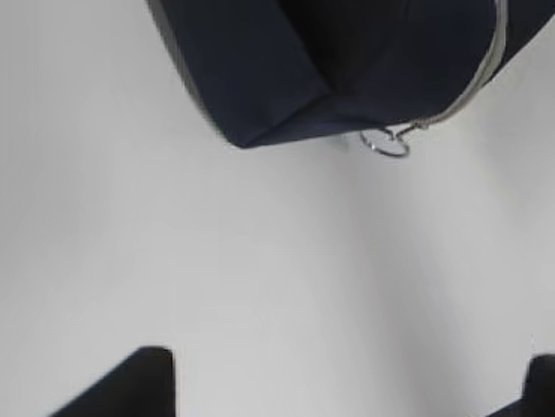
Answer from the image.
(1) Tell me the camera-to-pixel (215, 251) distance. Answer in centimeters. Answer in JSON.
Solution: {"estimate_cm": 42.6}
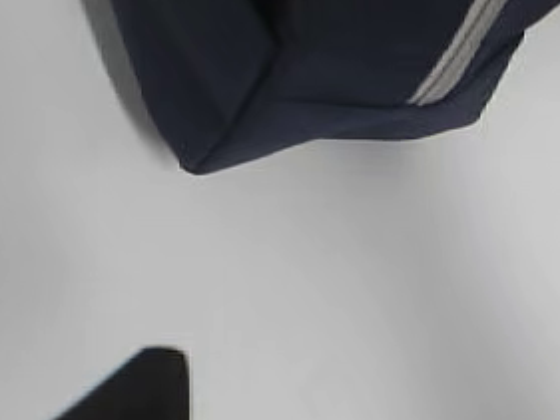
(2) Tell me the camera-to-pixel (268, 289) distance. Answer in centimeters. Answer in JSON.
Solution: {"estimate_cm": 41.6}
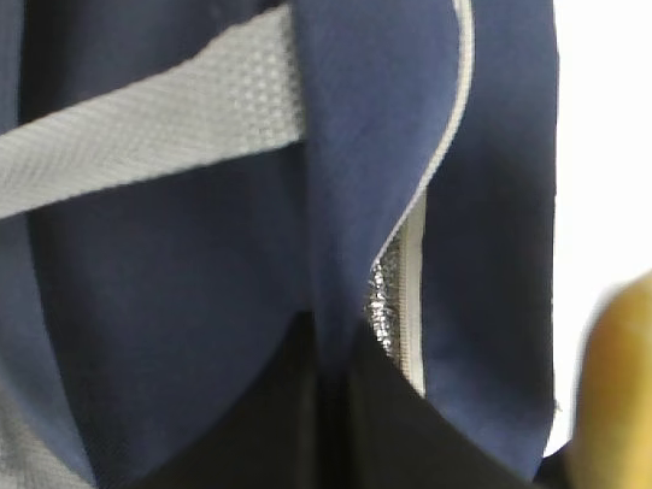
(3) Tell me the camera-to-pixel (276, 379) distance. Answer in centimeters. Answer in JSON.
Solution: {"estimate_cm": 9.0}
